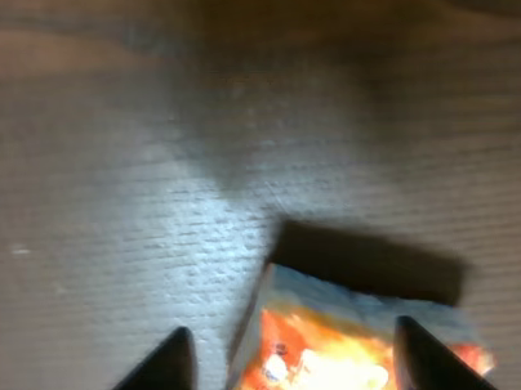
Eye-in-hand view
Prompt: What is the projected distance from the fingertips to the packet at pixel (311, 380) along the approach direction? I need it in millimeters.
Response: 18 millimeters

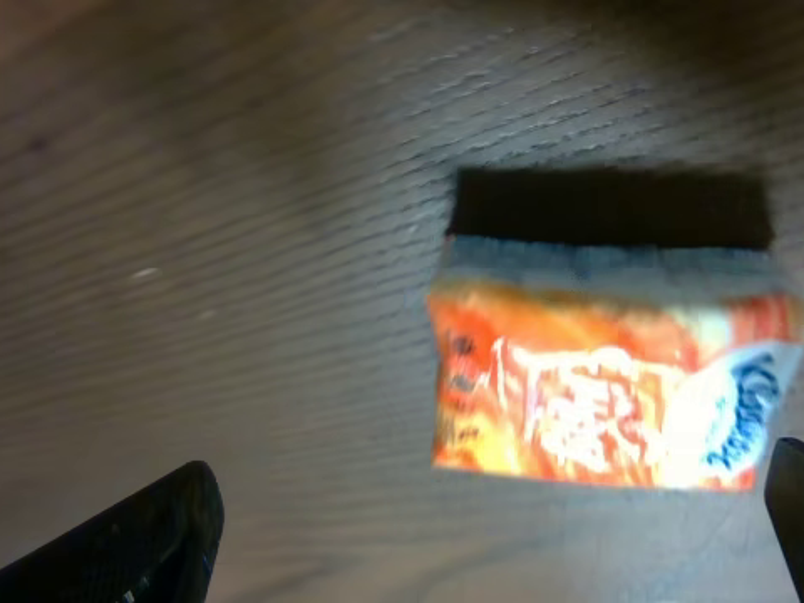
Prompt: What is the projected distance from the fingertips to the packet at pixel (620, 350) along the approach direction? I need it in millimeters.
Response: 15 millimeters

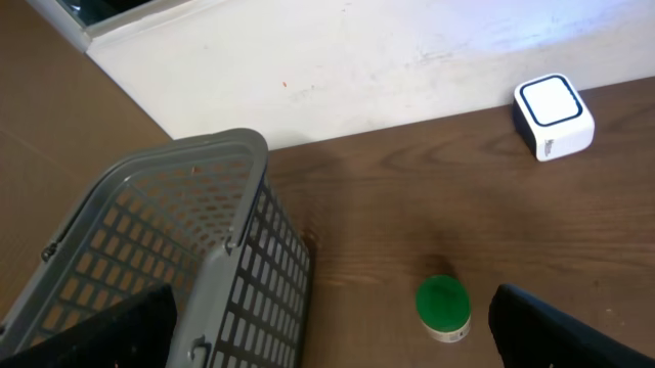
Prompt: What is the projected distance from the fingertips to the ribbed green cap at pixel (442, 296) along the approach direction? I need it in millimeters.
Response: 240 millimeters

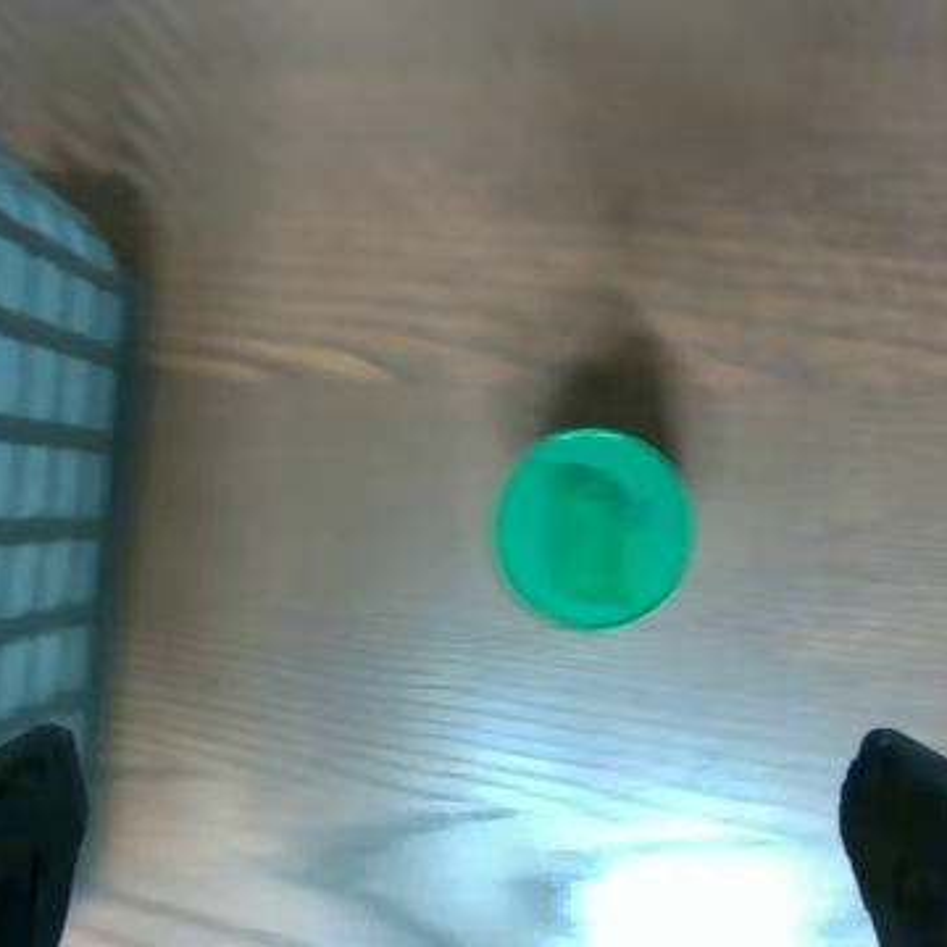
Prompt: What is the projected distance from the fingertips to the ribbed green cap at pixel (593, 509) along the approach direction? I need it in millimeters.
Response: 172 millimeters

